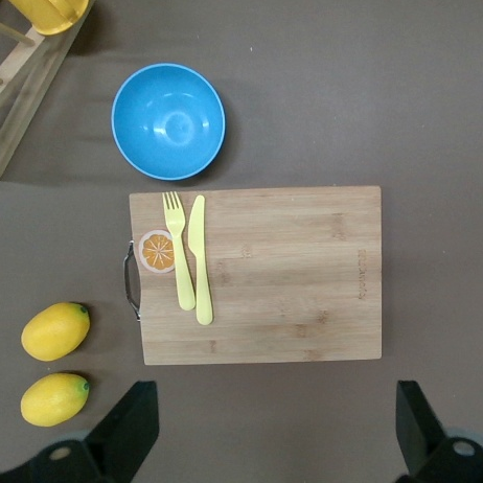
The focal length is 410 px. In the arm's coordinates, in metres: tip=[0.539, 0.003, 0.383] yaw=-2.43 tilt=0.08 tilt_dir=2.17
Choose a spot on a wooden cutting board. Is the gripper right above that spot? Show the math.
Wooden cutting board: pixel (294, 253)
Where the gripper would land: (298, 236)
Gap right in the image ~ -0.006 m
Gap up in the image ~ -0.022 m
Image right, in the arm's axes = (cos(yaw), sin(yaw)) = (cos(-2.43), sin(-2.43)) = (-0.757, -0.653)
Image up, in the arm's axes = (-sin(yaw), cos(yaw)) = (0.653, -0.757)
Move = gap right * image right + gap up * image up = -0.006 * (-0.757, -0.653) + (-0.022) * (0.653, -0.757) = (-0.010, 0.021) m
Target = tip + move = (0.539, 0.003) + (-0.010, 0.021) = (0.529, 0.024) m
Length of the move = sqrt((-0.010)**2 + 0.021**2) = 0.023 m
Lined up (within 0.02 m)? 0.023 >= 0.02, so no
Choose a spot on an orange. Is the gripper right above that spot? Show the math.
Orange: pixel (157, 255)
Where the gripper would land: (298, 236)
Gap right in the image ~ -0.188 m
Gap up in the image ~ -0.022 m
Image right, in the arm's axes = (cos(yaw), sin(yaw)) = (cos(-2.43), sin(-2.43)) = (-0.757, -0.653)
Image up, in the arm's axes = (-sin(yaw), cos(yaw)) = (0.653, -0.757)
Move = gap right * image right + gap up * image up = -0.188 * (-0.757, -0.653) + (-0.022) * (0.653, -0.757) = (0.128, 0.139) m
Target = tip + move = (0.539, 0.003) + (0.128, 0.139) = (0.667, 0.142) m
Length of the move = sqrt(0.128**2 + 0.139**2) = 0.189 m
Lined up (within 0.02 m)? 0.189 >= 0.02, so no
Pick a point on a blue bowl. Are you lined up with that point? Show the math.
Blue bowl: pixel (168, 117)
Where the gripper would land: (298, 236)
Gap right in the image ~ -0.163 m
Gap up in the image ~ 0.156 m
Image right, in the arm's axes = (cos(yaw), sin(yaw)) = (cos(-2.43), sin(-2.43)) = (-0.757, -0.653)
Image up, in the arm's axes = (-sin(yaw), cos(yaw)) = (0.653, -0.757)
Move = gap right * image right + gap up * image up = -0.163 * (-0.757, -0.653) + 0.156 * (0.653, -0.757) = (0.225, -0.012) m
Target = tip + move = (0.539, 0.003) + (0.225, -0.012) = (0.764, -0.009) m
Length of the move = sqrt(0.225**2 + (-0.012)**2) = 0.225 m
Lined up (within 0.02 m)? 0.225 >= 0.02, so no
